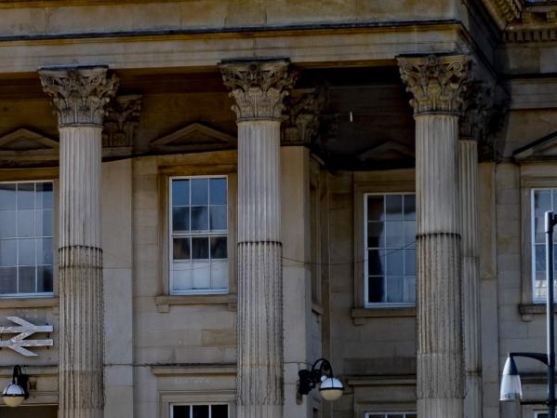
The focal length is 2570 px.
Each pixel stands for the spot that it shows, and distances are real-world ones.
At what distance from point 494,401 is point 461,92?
6.95 metres

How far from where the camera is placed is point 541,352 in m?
47.6

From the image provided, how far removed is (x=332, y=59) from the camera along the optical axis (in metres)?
42.6

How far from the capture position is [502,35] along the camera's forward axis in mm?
47219

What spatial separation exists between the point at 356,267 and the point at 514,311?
3.01 metres

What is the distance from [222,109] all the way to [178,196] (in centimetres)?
176

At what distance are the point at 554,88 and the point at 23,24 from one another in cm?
1020

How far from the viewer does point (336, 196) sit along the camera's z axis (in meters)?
47.1

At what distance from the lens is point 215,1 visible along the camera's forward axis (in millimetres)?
42916

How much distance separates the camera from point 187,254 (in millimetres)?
45918

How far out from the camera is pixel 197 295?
150 feet

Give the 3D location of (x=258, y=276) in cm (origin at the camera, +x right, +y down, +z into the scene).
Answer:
(-33, 110, 4202)

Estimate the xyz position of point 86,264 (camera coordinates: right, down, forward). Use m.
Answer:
(-3.16, 0.92, 42.47)

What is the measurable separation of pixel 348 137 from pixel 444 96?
514 centimetres

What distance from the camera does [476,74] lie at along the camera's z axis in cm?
4349

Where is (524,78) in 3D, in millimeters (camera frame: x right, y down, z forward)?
(4451, -2359, 47400)

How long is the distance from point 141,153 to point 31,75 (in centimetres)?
325

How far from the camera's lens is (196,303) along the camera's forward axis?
4557 centimetres
